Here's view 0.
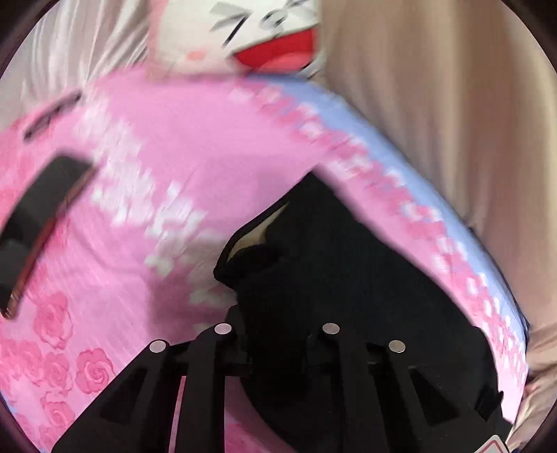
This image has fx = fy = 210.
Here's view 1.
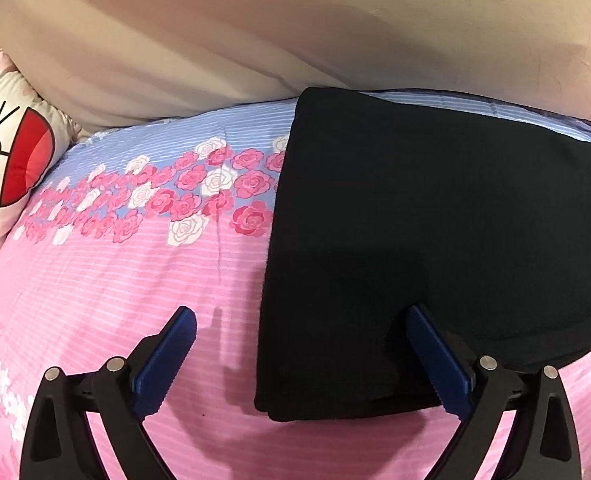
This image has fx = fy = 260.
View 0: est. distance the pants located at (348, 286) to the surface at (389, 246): 8.1 cm
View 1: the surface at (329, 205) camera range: 14.8 cm
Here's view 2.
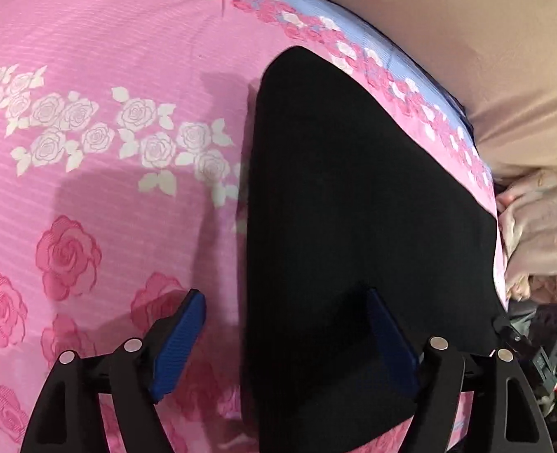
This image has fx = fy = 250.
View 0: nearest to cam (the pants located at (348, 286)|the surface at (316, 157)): the pants located at (348, 286)
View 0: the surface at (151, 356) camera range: 6.1 cm
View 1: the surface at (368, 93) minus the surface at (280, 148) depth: 3.7 cm
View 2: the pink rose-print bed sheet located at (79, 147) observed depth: 9.8 cm
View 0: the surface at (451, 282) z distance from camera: 22.7 cm
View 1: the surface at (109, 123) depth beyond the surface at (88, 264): 14.5 cm
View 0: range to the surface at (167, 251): 12.7 cm
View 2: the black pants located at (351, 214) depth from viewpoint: 15.1 cm
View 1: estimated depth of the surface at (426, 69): 20.8 cm
